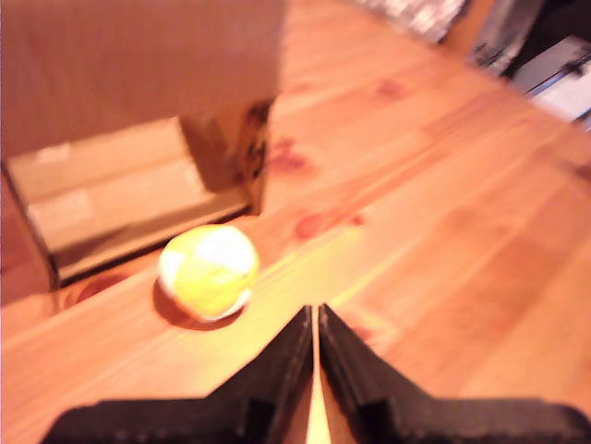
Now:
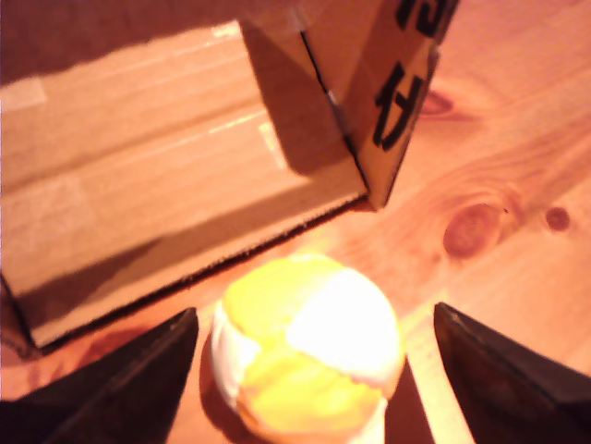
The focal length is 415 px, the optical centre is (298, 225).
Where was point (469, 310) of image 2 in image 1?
[306, 262]
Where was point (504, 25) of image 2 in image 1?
[342, 117]
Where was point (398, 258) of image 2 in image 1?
[268, 239]
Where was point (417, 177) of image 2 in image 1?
[283, 199]
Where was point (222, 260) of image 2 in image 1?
[166, 237]
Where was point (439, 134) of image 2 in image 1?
[297, 177]
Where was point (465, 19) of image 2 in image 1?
[319, 114]
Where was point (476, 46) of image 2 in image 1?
[323, 129]
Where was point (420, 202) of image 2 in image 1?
[283, 211]
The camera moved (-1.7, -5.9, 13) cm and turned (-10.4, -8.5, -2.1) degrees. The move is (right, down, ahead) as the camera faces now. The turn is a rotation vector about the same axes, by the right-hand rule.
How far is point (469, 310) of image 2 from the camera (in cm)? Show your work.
Match in image 1: (306, 262)
Lens distortion: small
Corrected for the turn = (306, 262) rotated by (10.4, 8.5, 2.1) degrees = (368, 188)
Parallax in y = 188 − 310 = -122 px
Pixels from centre = 188 − 225 = -37 px
Depth = (focal length × move down − pixels from centre × move ahead) / parallax = (415 × (-5.9) − (-37) × 13) / (-122) = (-2448.5 − (-481)) / (-122) = -1967.5 / (-122) = 16.1 cm
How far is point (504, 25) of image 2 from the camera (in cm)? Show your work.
Match in image 1: (342, 117)
Lens distortion: small
Corrected for the turn = (342, 117) rotated by (10.4, 8.5, 2.1) degrees = (417, 30)
Parallax in x = 417 − 504 = -87 px
Pixels from centre = 417 − 298 = 119 px
Depth = (focal length × move right − pixels from centre × move ahead) / parallax = (415 × (-1.7) − 119 × 13) / (-87) = (-705.5 − 1547) / (-87) = -2252.5 / (-87) = 25.9 cm
